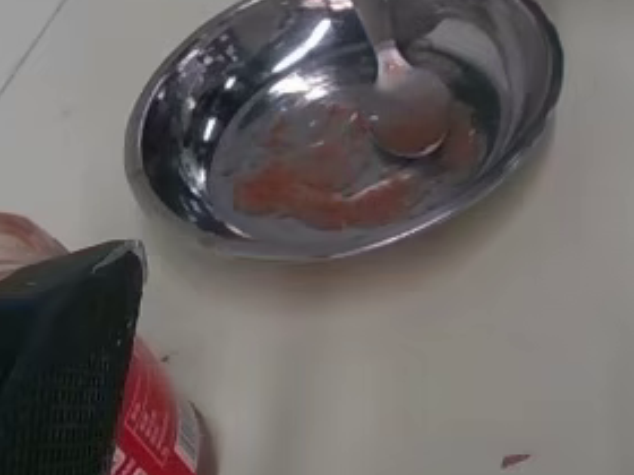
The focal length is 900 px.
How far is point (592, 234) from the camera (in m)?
0.243
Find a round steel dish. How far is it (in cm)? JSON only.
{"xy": [270, 82], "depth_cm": 31.2}
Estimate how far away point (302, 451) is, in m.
0.220
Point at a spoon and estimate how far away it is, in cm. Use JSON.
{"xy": [406, 116], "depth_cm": 29.0}
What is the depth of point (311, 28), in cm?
31.6
